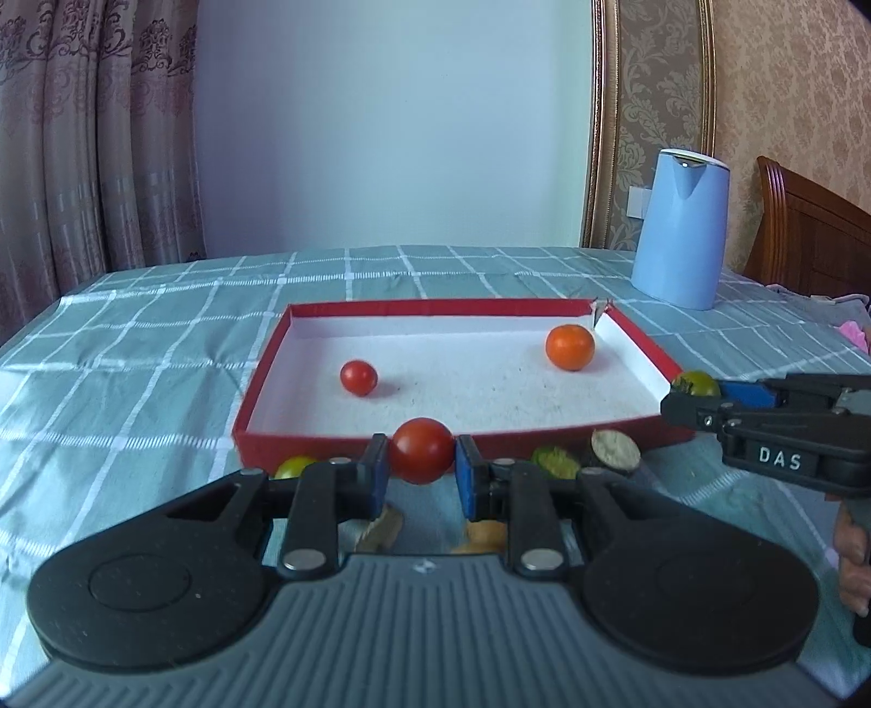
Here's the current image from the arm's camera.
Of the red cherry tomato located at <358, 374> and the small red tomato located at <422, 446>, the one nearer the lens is the small red tomato.
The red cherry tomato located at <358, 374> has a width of 27 millimetres.
